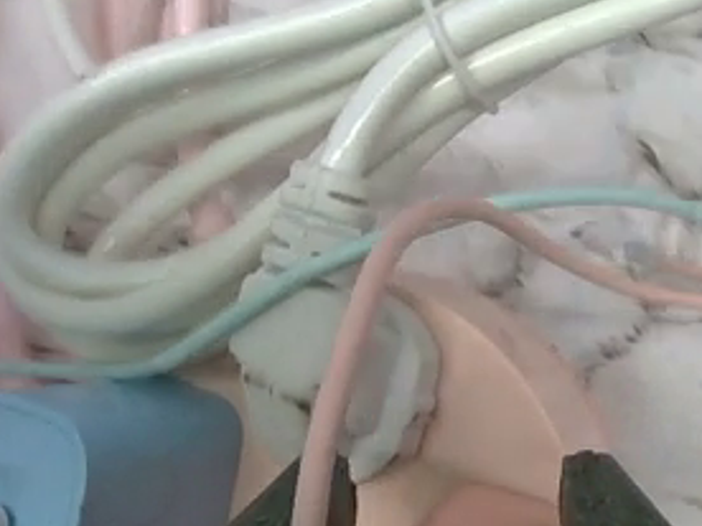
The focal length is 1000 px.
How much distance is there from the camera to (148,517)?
0.556ft

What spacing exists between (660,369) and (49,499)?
0.154 metres

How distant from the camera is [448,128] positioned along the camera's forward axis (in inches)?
6.37

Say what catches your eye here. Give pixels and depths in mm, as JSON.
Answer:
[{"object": "pink socket", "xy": [499, 400], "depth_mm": 165}]

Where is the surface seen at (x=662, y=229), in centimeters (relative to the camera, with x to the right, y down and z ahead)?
(7.9, -0.9, 24.8)

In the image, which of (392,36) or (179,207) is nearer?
(392,36)

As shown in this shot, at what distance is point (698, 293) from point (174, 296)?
5.38 inches

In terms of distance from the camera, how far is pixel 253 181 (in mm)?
188

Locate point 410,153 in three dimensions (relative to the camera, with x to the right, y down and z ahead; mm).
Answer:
(10, -17, 163)

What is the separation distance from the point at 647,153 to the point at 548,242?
38 millimetres

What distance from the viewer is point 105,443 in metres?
0.160

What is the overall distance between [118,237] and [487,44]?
0.247 feet

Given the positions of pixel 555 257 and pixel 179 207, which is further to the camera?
pixel 555 257

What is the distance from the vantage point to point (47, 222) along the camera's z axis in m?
0.186

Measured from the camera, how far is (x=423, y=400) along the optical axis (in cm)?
16.5

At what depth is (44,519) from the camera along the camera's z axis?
6.15 inches

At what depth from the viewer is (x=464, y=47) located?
0.154 meters

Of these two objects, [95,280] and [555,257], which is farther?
[555,257]
